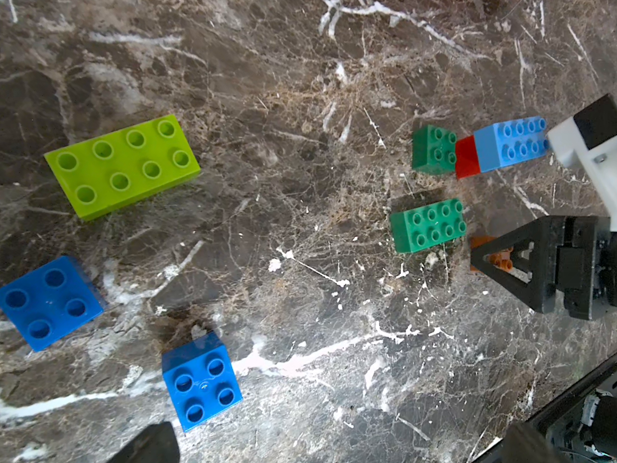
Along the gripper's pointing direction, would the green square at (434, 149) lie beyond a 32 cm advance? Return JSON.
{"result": false}
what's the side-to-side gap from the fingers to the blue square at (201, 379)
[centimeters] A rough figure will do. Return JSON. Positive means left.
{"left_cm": 7}
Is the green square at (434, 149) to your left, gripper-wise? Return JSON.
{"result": false}
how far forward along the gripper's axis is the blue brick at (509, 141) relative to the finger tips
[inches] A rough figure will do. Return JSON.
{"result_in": 8}
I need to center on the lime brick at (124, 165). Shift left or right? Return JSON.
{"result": "left"}
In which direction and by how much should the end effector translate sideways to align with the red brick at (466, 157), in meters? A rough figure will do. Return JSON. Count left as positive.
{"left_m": -0.12}
